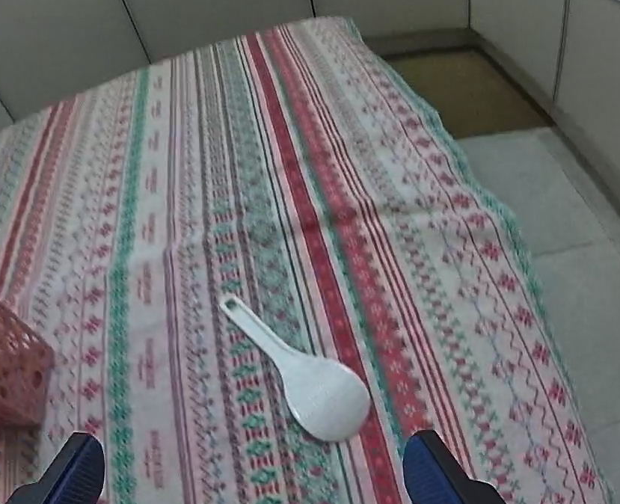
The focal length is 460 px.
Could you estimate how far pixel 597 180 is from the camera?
0.796 meters

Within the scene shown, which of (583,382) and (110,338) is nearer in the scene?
(110,338)

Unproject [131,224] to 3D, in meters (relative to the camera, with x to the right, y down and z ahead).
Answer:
(-0.166, -0.029, 0.410)

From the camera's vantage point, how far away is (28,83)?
0.945 m

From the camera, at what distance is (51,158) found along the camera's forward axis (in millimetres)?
519

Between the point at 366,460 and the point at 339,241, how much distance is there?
0.164 m

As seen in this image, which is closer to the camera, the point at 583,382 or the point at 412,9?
the point at 583,382

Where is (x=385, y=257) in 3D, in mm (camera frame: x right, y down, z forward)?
(56, 3, 337)

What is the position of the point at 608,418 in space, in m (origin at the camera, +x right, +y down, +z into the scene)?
(0.430, 0.212, 0.520)

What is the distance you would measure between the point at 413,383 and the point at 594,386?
458 mm

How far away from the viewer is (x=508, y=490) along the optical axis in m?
0.224

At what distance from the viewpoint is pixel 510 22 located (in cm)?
88.6

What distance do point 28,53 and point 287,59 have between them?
0.753 metres

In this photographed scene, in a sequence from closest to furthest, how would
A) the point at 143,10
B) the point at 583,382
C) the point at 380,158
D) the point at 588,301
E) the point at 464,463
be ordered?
the point at 464,463 → the point at 380,158 → the point at 583,382 → the point at 588,301 → the point at 143,10

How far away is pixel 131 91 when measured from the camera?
58.7 centimetres

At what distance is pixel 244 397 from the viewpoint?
0.283 m

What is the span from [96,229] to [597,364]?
2.225ft

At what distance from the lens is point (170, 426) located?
0.905 feet

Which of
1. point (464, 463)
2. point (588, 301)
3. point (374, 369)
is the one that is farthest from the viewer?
point (588, 301)

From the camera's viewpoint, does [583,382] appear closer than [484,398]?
No

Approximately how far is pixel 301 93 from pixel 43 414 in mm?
412

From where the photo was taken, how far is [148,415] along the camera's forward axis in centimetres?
28.3

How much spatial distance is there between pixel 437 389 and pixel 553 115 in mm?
837
